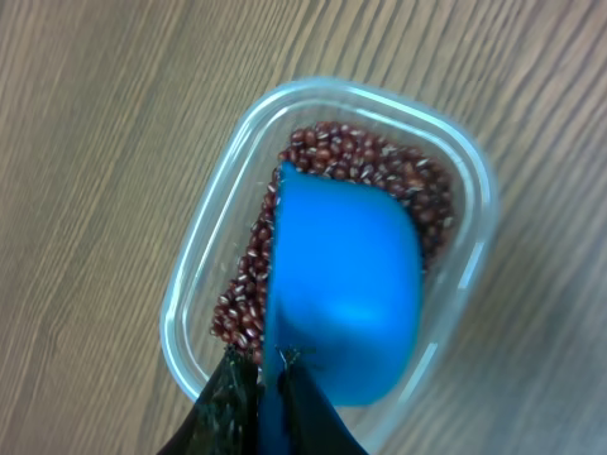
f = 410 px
**Question:** What's the camera's distance to point <573, 282>, in inches? Write numbers in words.
**Answer:** nine inches

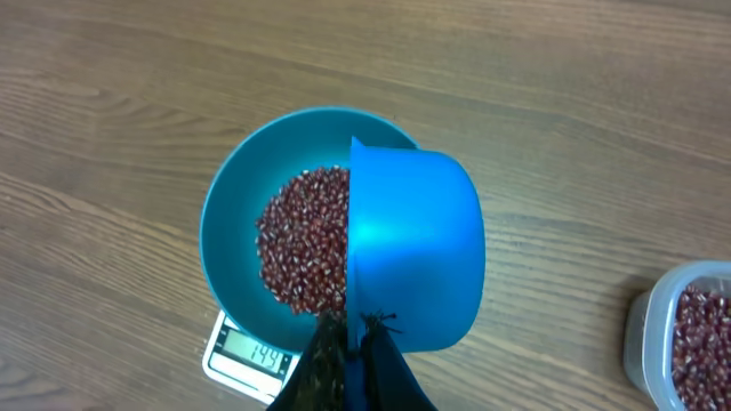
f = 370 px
**Question:** What's the camera's distance to point <223, 329>, in inches? Write numbers in words.
**Answer:** twelve inches

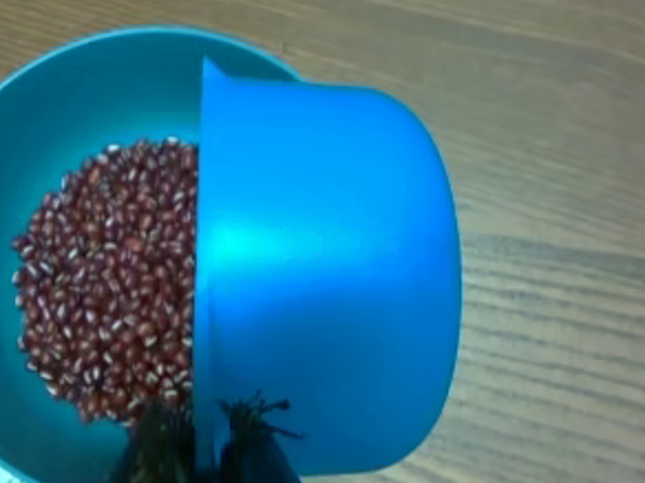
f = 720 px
**Question:** What's the camera's distance to point <80, 124>, in inches? Write numbers in words.
**Answer:** eleven inches

